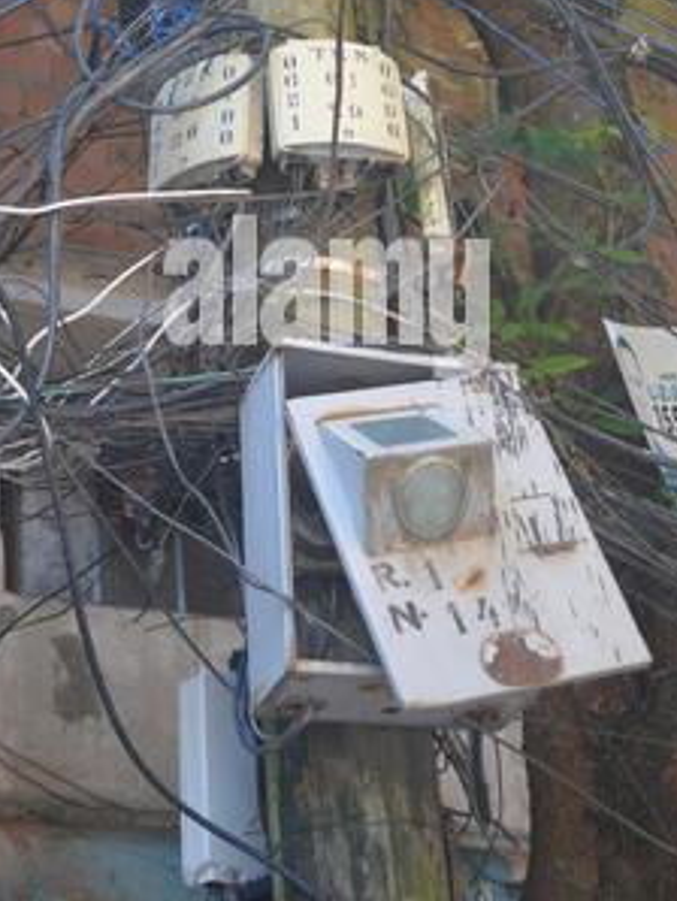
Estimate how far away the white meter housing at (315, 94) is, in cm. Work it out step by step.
Edges: (267, 101), (405, 102)
Actual span ≈ 28.3 cm
Apparent span = √((405 - 267)² + (102 - 101)²) = 138 px
Focal length ≈ 2320 px
Depth = focal length · actual span / apparent span = 2320 · 28.3 / 138 = 475.8 cm
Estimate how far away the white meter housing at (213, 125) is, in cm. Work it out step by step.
Edges: (209, 57), (208, 186)
Actual span ≈ 26.8 cm
Apparent span = √((209 - 208)² + (186 - 57)²) = 129 px
Depth = focal length · actual span / apparent span = 2320 · 26.8 / 129 = 482.0 cm
